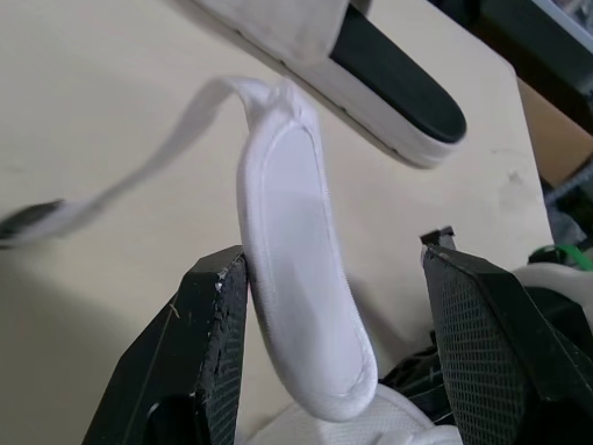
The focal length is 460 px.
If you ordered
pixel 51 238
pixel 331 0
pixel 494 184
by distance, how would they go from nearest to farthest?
pixel 51 238
pixel 331 0
pixel 494 184

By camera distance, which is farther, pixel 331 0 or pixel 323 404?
pixel 331 0

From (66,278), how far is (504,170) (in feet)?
1.248

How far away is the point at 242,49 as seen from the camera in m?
0.311

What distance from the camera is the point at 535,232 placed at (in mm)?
378

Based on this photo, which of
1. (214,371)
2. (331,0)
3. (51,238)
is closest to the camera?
(214,371)

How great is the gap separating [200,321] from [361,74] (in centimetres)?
27.4

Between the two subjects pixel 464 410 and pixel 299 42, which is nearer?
pixel 464 410

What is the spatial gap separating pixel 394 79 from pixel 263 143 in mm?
254

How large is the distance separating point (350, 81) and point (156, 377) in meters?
0.283

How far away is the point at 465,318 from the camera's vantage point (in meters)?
0.080

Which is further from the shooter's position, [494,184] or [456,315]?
[494,184]

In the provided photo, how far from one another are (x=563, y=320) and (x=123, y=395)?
16.2cm

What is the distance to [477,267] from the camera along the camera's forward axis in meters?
0.083

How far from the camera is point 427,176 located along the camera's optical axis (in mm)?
349

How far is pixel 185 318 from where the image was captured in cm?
6.9

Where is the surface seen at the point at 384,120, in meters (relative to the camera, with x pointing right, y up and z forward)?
(0.062, 0.072, 0.323)

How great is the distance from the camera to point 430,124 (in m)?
0.323

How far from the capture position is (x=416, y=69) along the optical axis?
1.183 feet

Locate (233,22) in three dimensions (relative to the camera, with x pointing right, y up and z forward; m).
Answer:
(-0.043, 0.135, 0.307)

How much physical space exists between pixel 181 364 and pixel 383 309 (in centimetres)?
18.9

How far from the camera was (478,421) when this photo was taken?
7.4 cm

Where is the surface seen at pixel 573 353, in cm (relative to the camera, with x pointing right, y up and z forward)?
(3.8, -1.8, 6.3)
